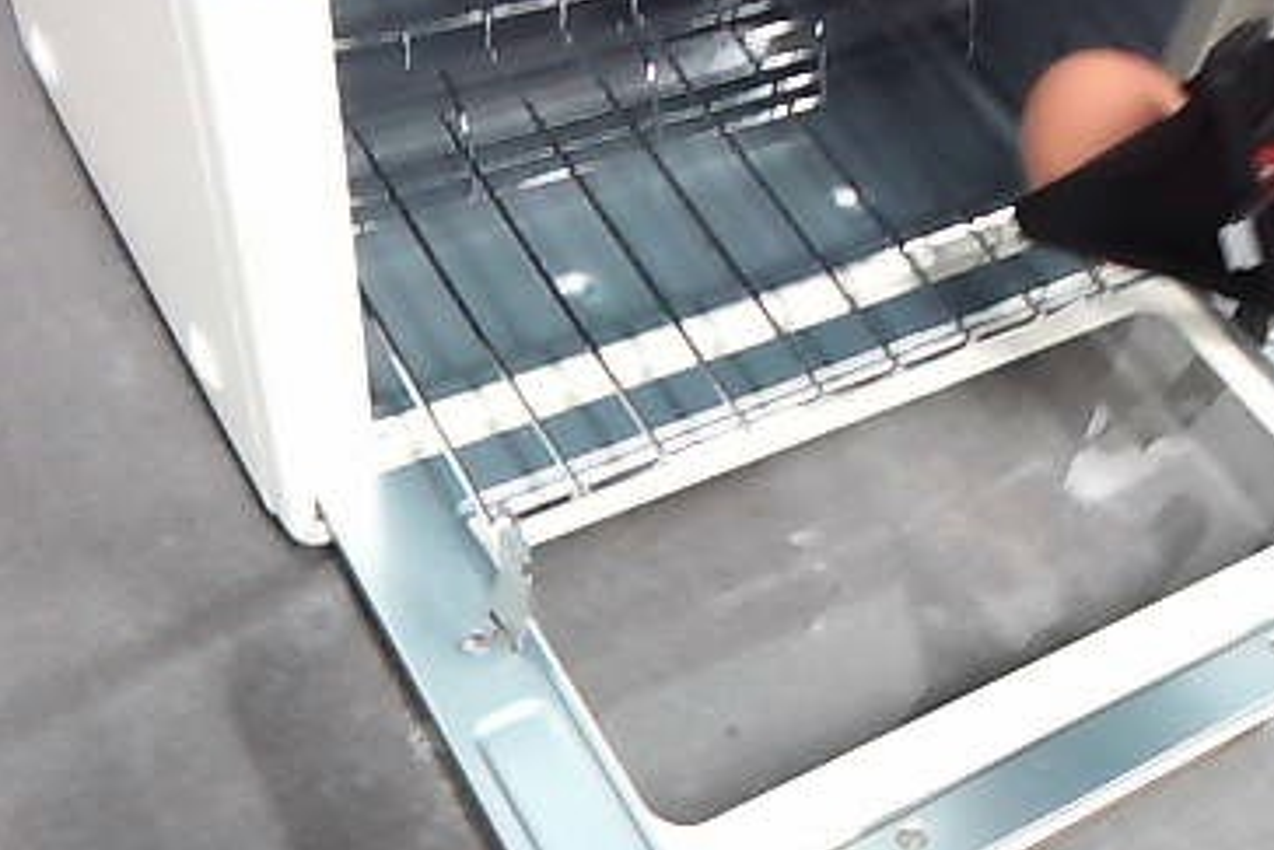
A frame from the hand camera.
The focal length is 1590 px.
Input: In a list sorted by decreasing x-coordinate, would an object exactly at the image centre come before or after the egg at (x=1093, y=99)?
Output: after
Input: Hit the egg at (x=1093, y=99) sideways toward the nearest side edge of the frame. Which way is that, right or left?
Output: right
